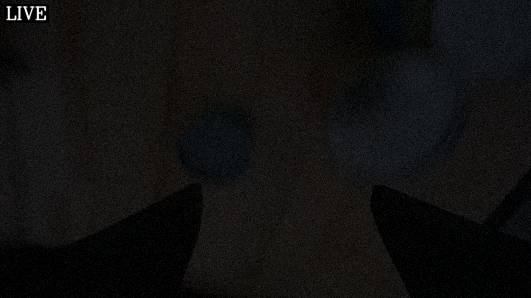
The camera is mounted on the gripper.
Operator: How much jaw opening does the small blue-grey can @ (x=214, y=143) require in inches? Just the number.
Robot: 2.4
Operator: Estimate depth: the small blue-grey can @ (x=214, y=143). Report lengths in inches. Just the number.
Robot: 8.5
